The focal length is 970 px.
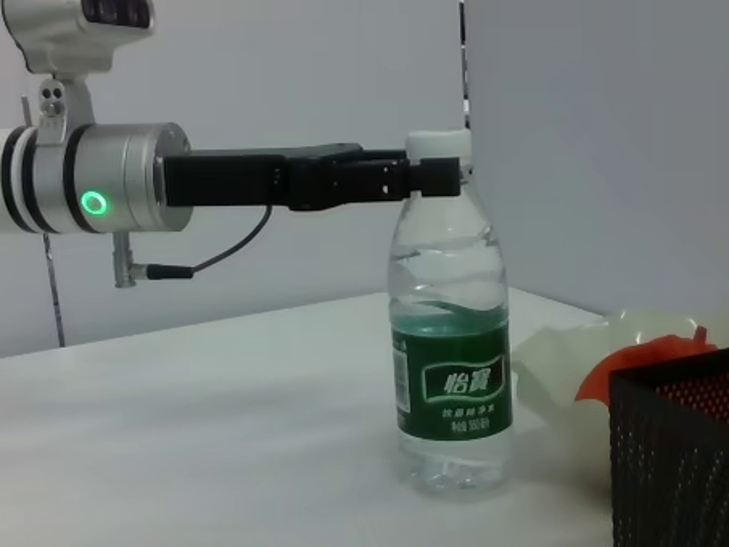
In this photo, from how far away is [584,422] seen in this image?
446mm

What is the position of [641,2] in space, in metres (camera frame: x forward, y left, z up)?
(0.718, -0.201, 0.197)

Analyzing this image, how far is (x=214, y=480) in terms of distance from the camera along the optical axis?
537 millimetres

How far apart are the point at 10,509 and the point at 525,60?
562 mm

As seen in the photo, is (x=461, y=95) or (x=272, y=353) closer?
(x=272, y=353)

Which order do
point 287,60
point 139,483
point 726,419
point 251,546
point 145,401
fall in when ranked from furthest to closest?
point 287,60
point 145,401
point 139,483
point 251,546
point 726,419

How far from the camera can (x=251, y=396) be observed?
0.67m

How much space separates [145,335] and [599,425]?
507 mm

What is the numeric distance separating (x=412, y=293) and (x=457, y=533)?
4.51 inches

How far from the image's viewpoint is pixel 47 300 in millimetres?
849

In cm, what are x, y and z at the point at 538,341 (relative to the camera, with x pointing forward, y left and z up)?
(55.4, -9.9, -3.9)

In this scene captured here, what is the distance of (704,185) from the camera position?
68.9 cm

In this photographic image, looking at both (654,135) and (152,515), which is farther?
(654,135)

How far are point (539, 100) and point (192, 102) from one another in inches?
11.90

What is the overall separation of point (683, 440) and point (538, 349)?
0.841 feet

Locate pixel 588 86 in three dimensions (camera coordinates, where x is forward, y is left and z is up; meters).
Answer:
(0.785, -0.178, 0.150)

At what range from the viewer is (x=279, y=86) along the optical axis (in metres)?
0.88

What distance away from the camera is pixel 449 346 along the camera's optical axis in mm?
464

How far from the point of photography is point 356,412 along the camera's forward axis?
24.68 inches

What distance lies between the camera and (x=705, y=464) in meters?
0.28

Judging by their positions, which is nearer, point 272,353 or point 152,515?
point 152,515

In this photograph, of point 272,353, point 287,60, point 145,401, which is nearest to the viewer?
point 145,401

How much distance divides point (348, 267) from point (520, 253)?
0.539ft
